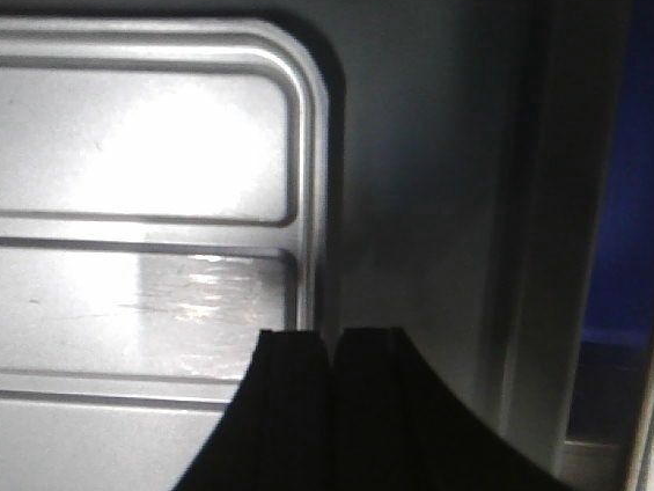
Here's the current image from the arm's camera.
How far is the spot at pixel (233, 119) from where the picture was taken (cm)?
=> 13.7
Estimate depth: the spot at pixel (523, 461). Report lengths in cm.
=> 7.7
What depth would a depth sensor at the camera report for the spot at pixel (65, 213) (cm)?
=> 15.2
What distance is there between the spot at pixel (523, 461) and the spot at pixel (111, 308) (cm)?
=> 11.9
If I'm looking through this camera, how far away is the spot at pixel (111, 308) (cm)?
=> 16.0
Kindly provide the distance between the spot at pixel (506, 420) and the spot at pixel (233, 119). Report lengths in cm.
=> 10.8
